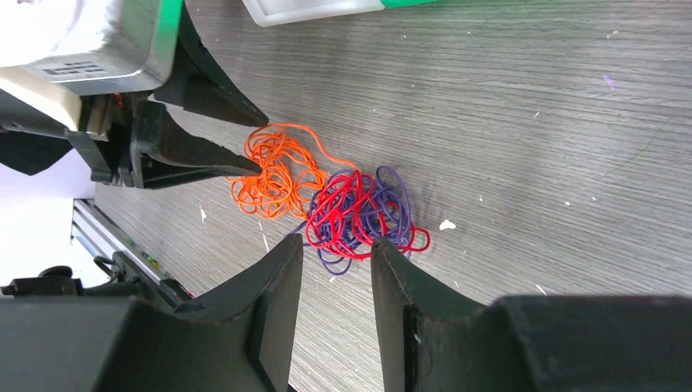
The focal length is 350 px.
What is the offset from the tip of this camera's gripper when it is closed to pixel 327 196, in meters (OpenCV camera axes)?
(-0.006, -0.021, 0.084)

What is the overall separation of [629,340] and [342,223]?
7.18 inches

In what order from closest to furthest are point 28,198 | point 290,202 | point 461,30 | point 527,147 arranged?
1. point 527,147
2. point 461,30
3. point 290,202
4. point 28,198

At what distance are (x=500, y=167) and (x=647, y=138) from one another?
2.64 inches

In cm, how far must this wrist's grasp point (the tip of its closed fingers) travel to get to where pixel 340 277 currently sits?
13.9

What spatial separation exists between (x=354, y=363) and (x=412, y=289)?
216 millimetres

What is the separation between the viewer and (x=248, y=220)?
35.0cm

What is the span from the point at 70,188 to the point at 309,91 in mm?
592

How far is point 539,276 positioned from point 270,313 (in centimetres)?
17.2

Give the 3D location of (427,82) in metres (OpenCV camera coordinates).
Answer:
(0.057, -0.078, 0.233)

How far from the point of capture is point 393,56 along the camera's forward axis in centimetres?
24.7

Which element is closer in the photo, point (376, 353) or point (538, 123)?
point (538, 123)

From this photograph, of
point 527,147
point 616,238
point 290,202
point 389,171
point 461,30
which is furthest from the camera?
point 290,202

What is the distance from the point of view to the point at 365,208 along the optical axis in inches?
8.66

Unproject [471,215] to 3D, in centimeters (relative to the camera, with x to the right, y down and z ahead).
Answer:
(8.0, 0.9, 21.8)

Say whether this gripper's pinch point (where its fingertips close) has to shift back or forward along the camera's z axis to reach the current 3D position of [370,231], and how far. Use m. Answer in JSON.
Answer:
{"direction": "forward", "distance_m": 0.068}

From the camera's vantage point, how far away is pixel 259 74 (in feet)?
1.09

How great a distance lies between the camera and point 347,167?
274mm

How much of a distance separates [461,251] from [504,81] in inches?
4.13

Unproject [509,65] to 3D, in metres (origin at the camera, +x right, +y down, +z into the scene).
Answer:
(0.097, -0.078, 0.202)

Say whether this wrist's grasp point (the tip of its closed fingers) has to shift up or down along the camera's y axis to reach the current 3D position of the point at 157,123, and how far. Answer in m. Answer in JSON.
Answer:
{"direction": "up", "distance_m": 0.052}

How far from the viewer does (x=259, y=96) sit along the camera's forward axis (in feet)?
1.09

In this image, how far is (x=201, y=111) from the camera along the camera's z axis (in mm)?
243

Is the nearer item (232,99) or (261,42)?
(232,99)

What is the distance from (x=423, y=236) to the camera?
0.776ft

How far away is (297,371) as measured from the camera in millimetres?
315
